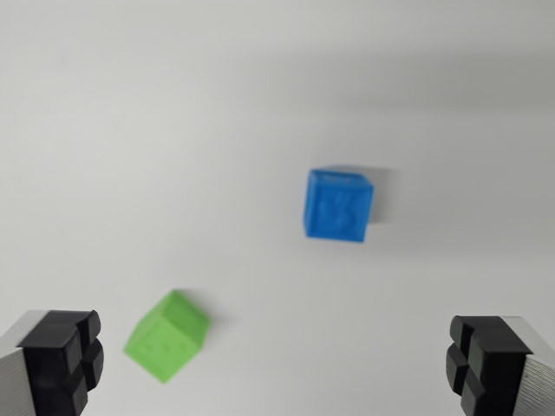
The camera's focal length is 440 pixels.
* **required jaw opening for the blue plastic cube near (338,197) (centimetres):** 6
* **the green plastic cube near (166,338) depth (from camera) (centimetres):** 42
